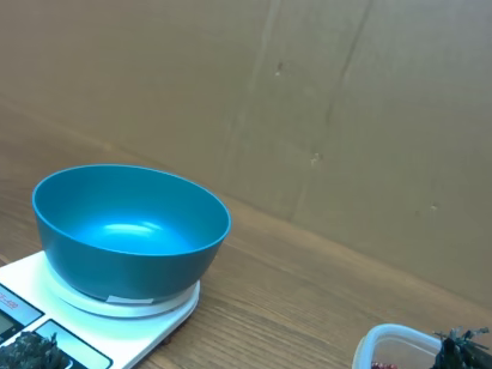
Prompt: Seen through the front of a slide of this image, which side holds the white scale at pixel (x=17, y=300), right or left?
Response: left

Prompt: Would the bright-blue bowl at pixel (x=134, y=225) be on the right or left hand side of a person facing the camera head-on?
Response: right

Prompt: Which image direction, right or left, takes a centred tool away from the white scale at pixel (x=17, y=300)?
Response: right

